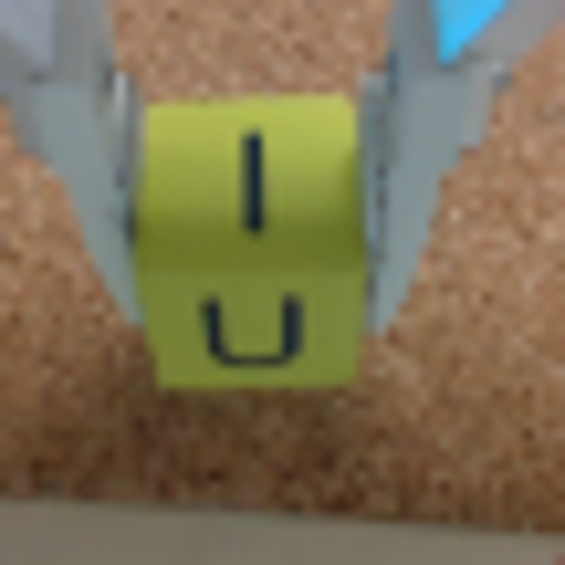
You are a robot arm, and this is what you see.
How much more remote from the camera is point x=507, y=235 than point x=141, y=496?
approx. 0.050 metres

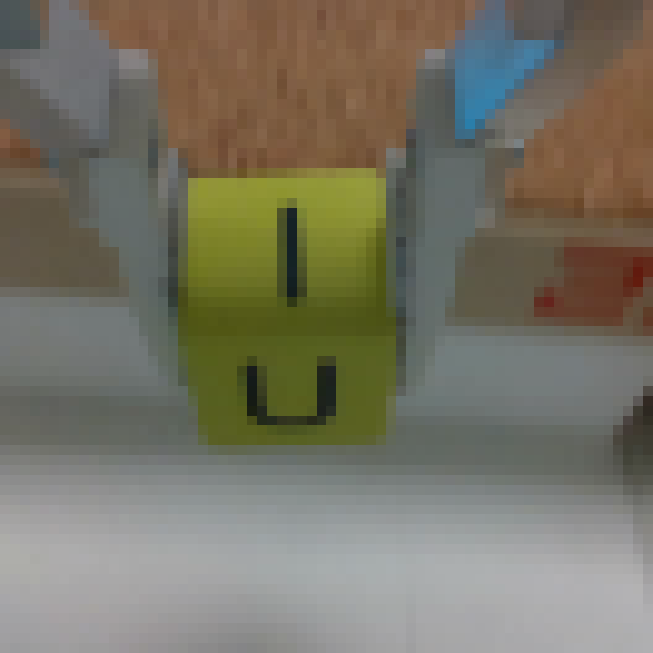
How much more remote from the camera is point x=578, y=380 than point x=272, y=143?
approx. 0.067 metres

